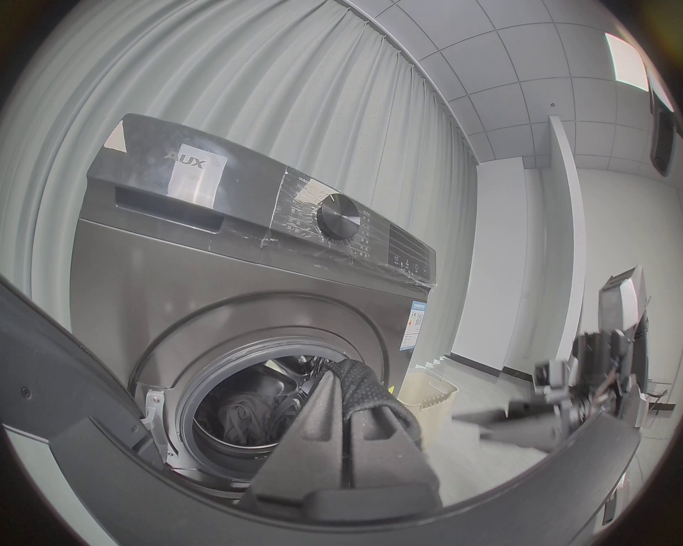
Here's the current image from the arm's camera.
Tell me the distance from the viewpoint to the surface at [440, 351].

Approx. 190.4 cm.

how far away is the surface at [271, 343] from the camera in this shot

Approx. 21.8 cm.

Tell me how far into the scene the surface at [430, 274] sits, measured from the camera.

Approx. 39.3 cm.

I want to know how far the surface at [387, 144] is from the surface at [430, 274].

Approx. 106.8 cm.

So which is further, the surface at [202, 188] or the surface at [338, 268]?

The surface at [338, 268].

